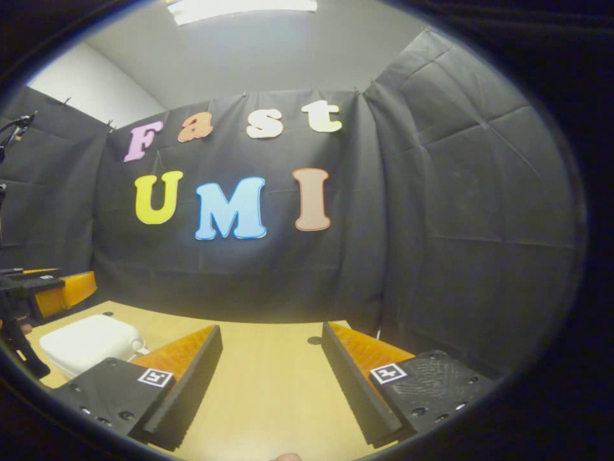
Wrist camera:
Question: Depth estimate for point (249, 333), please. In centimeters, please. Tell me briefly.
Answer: The range from the camera to point (249, 333) is 61.2 centimeters.

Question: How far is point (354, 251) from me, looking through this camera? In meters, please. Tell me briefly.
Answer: In this image, the depth of point (354, 251) is roughly 0.866 meters.

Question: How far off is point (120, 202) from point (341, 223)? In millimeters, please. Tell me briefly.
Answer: Between point (341, 223) and point (120, 202), the distance is 1206 millimeters.

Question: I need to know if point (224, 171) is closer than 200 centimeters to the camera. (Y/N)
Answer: Y

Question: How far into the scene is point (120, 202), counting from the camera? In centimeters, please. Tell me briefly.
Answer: The estimated depth of point (120, 202) from the camera is 78.2 centimeters.

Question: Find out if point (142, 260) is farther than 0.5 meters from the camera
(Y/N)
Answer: Y

